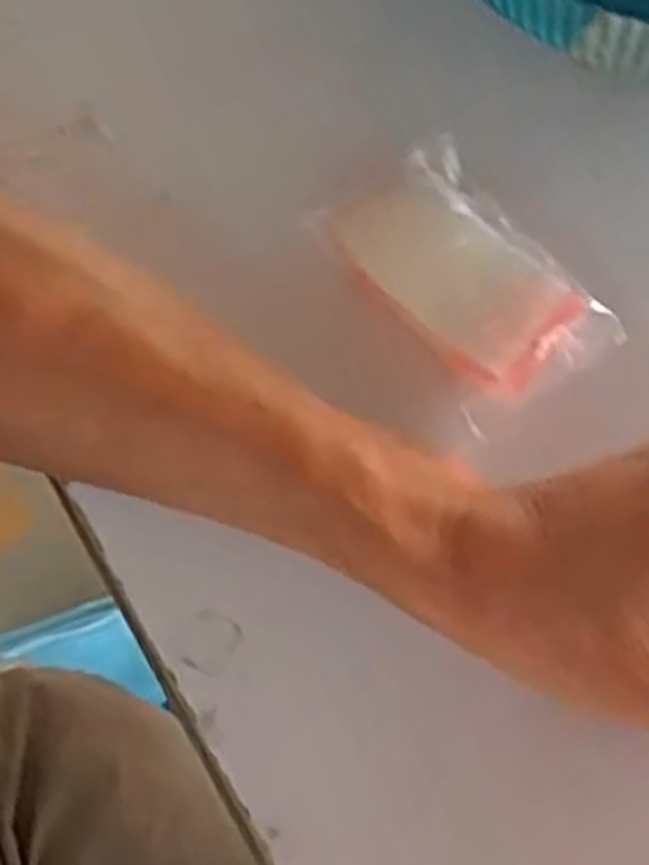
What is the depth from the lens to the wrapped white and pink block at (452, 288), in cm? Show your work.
Opposite edges: (411, 150), (576, 372)
Actual size across the view ≈ 9.6 cm
Size in pixels = √((576 - 411)² + (372 - 150)²) = 277 px
Focal length ≈ 980 px
Distance = focal length · actual size / size in pixels = 980 · 9.6 / 277 = 34.0 cm
